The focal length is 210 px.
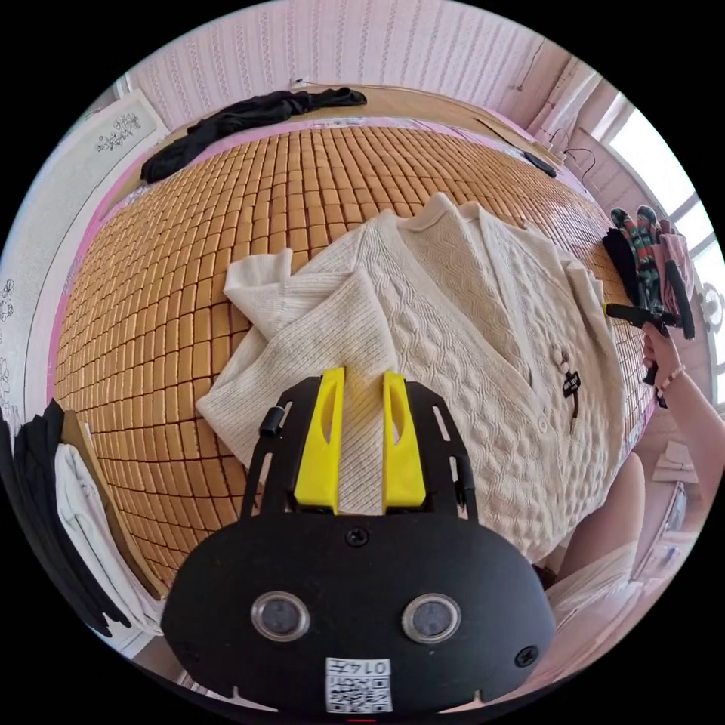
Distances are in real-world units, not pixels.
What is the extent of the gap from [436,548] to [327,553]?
1.10 inches

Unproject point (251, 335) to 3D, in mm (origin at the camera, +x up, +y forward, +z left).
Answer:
(28, 155, 91)

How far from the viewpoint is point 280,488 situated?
0.06m

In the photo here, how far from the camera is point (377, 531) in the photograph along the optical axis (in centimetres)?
4.6

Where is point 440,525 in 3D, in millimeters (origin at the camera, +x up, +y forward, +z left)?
(-43, 47, -21)

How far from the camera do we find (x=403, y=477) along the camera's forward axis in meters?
0.07

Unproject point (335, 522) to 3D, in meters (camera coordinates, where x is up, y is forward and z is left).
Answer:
(-0.041, 0.048, 0.008)

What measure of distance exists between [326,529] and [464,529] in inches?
1.50

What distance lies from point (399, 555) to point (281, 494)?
0.134 feet

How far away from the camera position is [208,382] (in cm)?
15.3

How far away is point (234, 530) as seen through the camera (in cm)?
4.3

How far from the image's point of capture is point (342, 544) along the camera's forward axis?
4.3cm

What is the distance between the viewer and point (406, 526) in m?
0.05

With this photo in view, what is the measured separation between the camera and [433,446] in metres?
0.08

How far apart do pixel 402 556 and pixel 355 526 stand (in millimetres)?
15

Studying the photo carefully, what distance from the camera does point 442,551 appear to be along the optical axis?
4.0 centimetres
